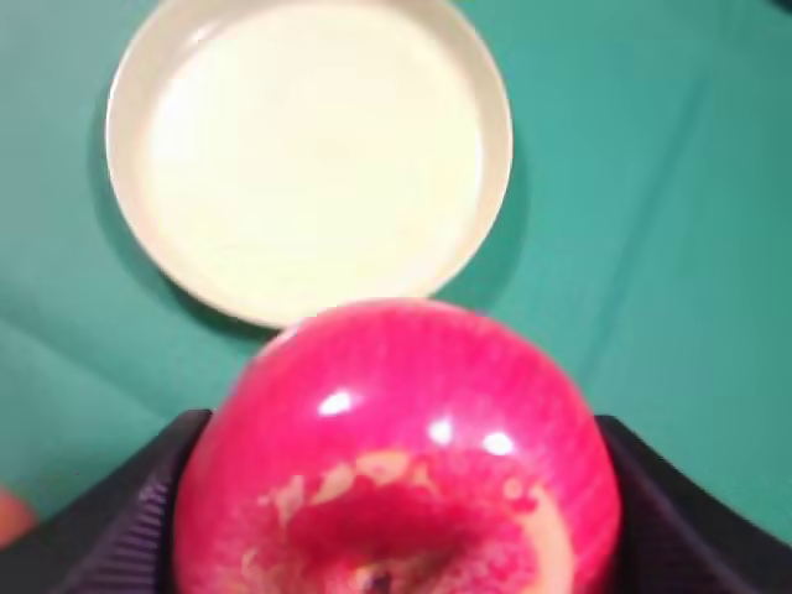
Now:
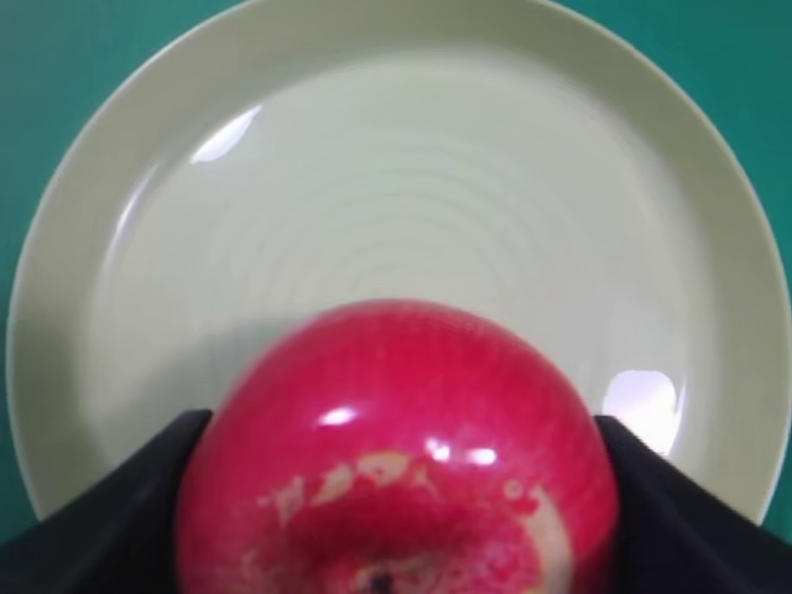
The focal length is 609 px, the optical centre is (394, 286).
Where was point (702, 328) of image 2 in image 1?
[480, 85]
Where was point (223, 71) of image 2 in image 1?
out of view
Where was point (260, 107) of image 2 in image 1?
out of view
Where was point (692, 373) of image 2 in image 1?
[476, 108]
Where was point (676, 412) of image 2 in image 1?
[469, 128]
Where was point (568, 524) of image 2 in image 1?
moved
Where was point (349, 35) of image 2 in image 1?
out of view
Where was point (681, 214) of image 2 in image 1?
[467, 27]
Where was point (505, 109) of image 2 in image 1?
out of view
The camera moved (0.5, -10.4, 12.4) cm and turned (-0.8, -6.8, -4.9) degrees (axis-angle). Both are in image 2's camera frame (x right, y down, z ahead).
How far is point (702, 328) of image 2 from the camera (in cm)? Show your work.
Match in image 1: (480, 85)
Lens distortion: small
Corrected for the turn = (480, 85) rotated by (0.8, 6.8, 4.9) degrees = (574, 82)
Disparity in y = 82 − 328 = -246 px
Pixels from centre = 82 − 286 = -204 px
Depth = (focal length × move down − pixels from centre × move ahead) ÷ disparity = (609 × (-10.4) − (-204) × 12.4) ÷ (-246) = (-6333.6 − (-2529.6)) ÷ (-246) = -3804 ÷ (-246) = 15.5 cm
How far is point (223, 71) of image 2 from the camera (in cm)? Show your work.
Match in image 1: out of view, so can't triangulate
Depth by eye ≈ 16.3 cm
